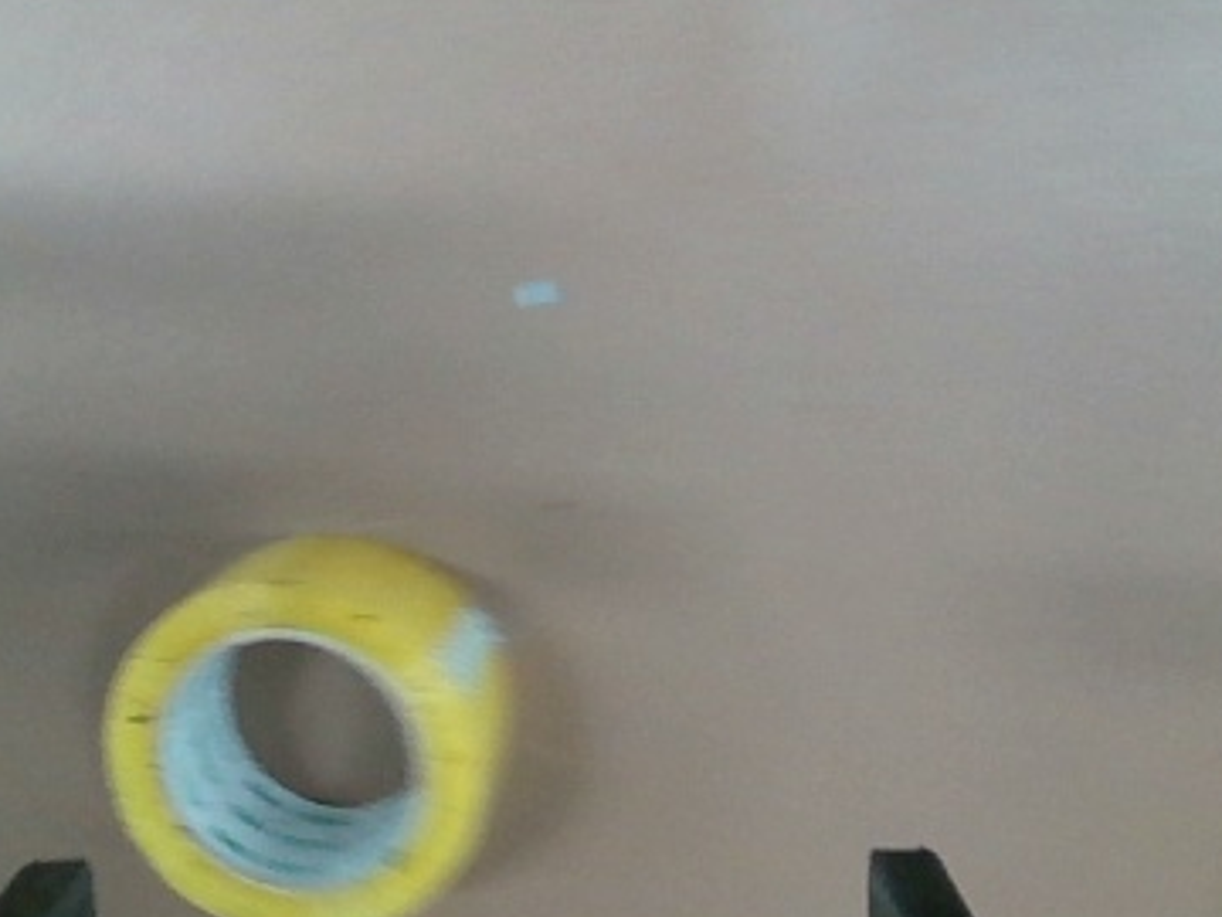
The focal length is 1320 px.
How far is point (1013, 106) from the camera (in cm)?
36.7
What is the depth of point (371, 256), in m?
0.396
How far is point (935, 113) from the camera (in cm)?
37.0
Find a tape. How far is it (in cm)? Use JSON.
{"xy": [283, 864], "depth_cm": 38.8}
